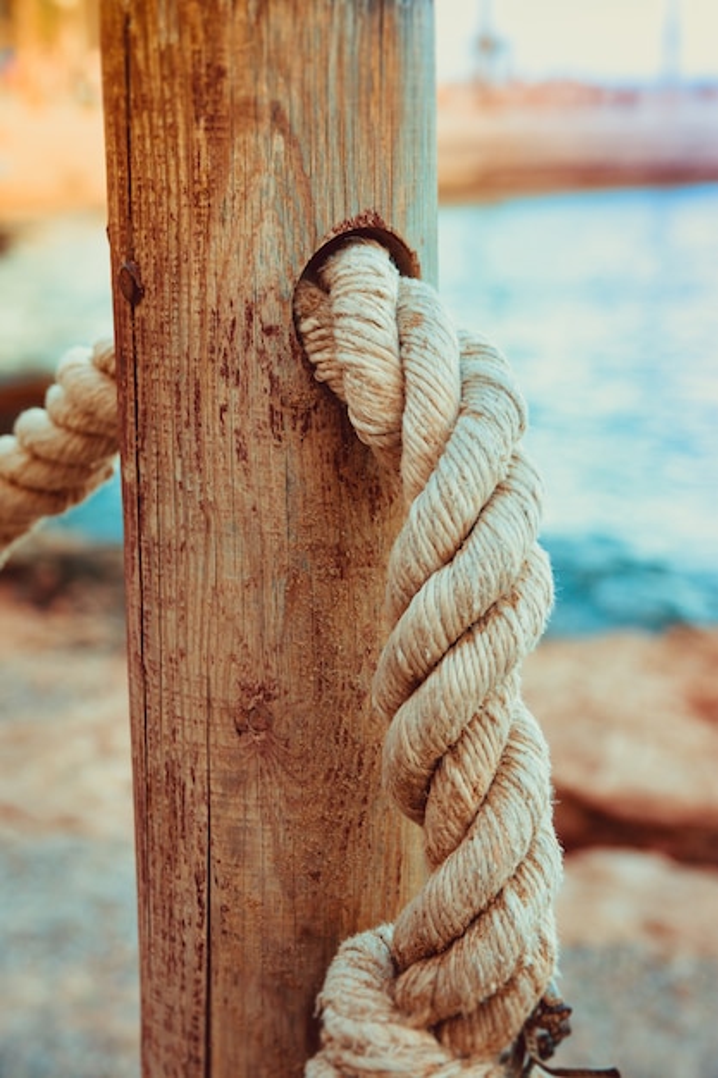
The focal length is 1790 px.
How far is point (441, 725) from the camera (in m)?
0.50
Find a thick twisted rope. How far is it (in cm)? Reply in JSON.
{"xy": [446, 684], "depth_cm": 50.3}
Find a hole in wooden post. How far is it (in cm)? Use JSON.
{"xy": [365, 231], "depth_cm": 55.7}
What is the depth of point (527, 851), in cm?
51.3
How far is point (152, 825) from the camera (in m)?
0.60
